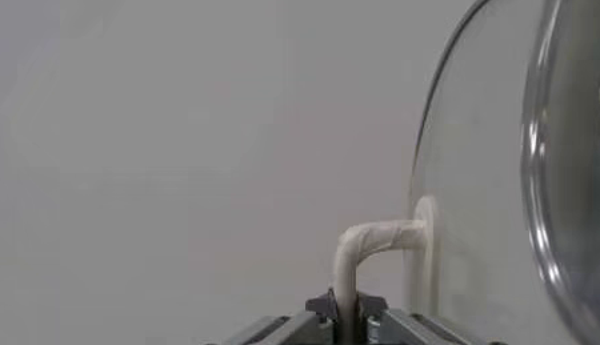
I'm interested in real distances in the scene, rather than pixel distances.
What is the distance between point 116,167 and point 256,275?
0.225 metres

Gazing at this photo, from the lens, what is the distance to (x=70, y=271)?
554 mm

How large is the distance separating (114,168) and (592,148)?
517mm

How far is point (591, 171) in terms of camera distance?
305mm

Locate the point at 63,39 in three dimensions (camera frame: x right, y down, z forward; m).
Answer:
(-0.303, -0.170, 0.584)

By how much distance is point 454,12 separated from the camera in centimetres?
57.1

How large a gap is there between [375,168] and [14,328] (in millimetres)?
496

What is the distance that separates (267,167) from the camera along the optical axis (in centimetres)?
55.8

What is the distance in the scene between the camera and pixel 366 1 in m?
0.576

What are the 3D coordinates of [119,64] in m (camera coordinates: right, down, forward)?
(-0.230, -0.137, 0.579)

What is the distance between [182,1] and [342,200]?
0.328 metres

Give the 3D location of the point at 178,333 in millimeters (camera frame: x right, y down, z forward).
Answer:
(-151, 200, 537)

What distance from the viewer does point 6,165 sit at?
570 millimetres

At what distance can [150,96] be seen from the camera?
0.574 meters

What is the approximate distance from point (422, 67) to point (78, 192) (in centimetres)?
46.6

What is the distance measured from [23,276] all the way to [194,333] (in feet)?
0.748

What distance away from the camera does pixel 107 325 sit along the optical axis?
0.542 metres

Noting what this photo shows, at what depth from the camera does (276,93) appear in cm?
56.8
